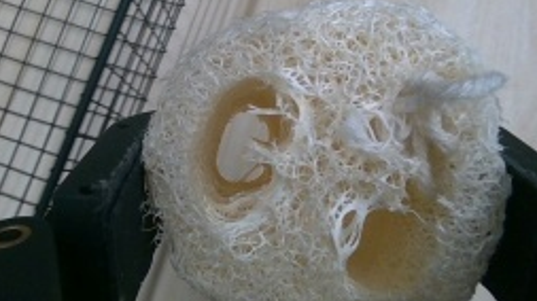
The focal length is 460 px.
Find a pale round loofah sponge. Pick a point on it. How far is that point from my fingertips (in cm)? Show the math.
Where the fingertips would meet: at (300, 145), depth ≈ 11.4 cm
Pale round loofah sponge: at (325, 172), depth ≈ 7.2 cm
Ahead = object depth - fingertip depth = 7.2 - 11.4 = -4.2 cm
Right of the fingertips ≈ 0.1 cm
Down from the fingertips ≈ 0.2 cm
Straight-line distance = √(ahead² + right² + down²) = √((-4.2)² + 0.1² + 0.2²) = 4.2 cm
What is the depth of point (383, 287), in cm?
7.6
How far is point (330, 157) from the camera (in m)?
0.072
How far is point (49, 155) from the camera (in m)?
0.227
